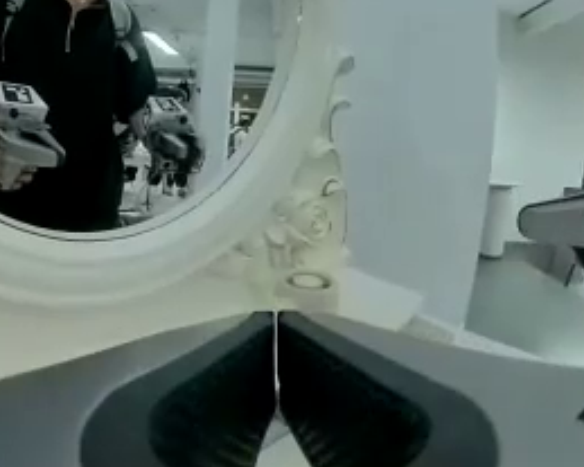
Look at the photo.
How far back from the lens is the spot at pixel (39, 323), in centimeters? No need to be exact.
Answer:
25 centimeters
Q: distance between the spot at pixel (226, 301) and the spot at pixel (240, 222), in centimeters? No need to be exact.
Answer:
10 centimeters
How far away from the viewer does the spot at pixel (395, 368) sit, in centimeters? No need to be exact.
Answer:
8 centimeters
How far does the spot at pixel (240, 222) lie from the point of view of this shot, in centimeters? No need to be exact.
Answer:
36 centimeters
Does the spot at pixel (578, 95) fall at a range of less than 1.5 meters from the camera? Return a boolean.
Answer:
false
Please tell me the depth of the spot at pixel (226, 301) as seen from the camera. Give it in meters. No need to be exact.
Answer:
0.39 meters
